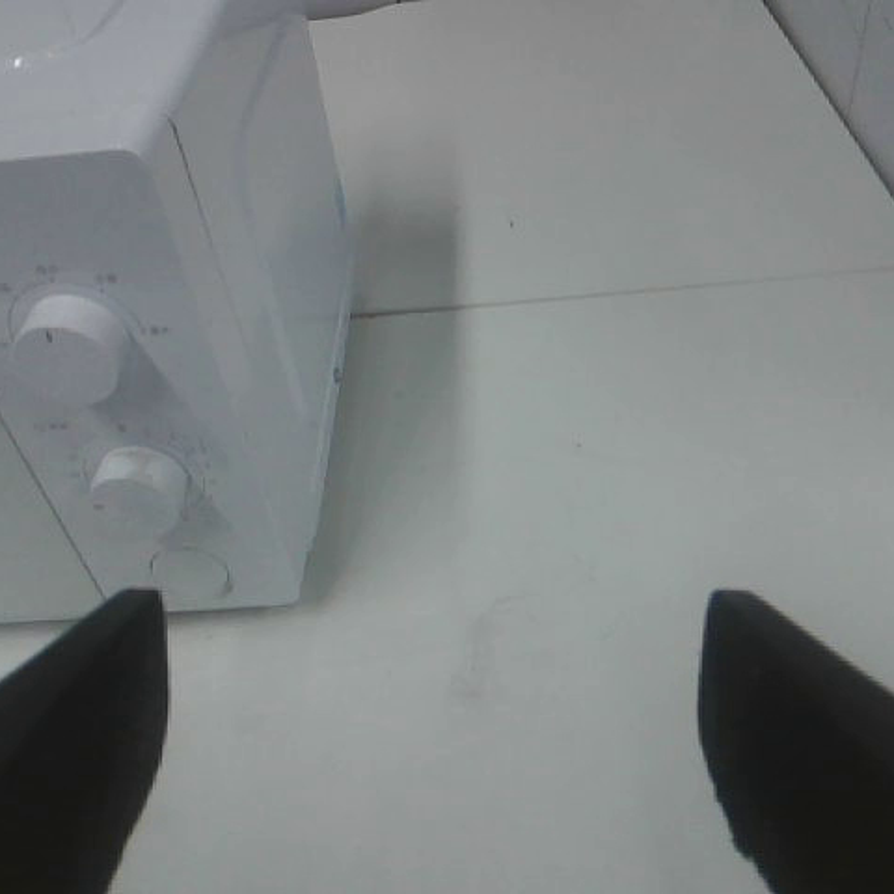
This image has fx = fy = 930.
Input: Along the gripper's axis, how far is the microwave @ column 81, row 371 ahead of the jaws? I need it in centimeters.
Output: 21.5 cm
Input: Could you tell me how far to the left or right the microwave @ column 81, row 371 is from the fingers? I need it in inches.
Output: Left: 4.8 in
